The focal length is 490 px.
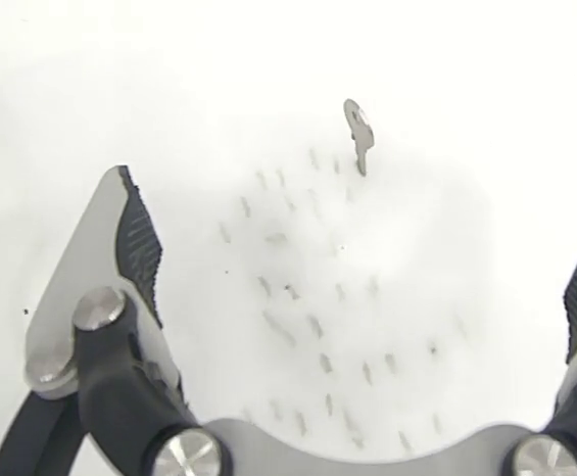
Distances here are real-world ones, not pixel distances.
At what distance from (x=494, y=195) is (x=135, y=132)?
14.2 centimetres

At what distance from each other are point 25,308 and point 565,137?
22.0 centimetres

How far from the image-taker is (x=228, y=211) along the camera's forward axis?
0.187m

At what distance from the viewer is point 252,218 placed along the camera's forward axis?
0.613 ft

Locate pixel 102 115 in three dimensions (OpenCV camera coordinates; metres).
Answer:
(-0.068, -0.046, 0.187)

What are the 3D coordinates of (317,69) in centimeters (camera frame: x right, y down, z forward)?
(1.3, -6.5, 18.2)

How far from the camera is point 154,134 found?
7.31 inches

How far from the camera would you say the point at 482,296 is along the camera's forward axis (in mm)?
190

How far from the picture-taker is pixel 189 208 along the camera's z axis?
18.7 centimetres

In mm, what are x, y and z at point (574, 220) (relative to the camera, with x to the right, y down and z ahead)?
(118, -6, 188)

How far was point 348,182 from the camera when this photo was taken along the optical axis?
185 millimetres

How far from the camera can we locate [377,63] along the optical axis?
181 mm

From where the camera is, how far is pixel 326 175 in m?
0.185

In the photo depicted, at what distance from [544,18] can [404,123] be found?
76 mm

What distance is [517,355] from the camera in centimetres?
19.3

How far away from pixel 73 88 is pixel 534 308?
0.655ft

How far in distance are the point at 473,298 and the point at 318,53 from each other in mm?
114

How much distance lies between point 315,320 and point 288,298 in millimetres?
13
